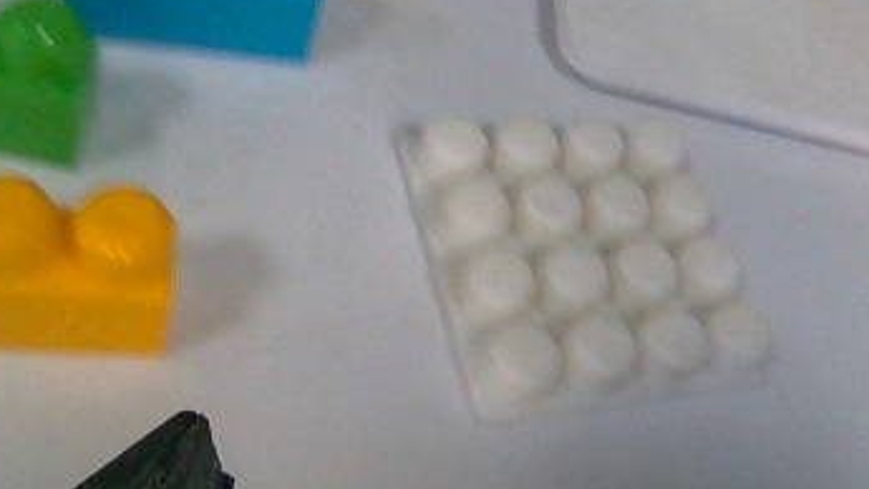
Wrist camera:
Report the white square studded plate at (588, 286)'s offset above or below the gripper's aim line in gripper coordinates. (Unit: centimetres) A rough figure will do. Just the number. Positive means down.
13
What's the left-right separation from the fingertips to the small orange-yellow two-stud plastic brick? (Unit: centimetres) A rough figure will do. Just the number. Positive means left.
15
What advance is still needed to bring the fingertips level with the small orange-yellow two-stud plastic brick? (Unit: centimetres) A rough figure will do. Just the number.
17
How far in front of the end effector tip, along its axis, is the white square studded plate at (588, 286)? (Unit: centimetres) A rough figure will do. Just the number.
25
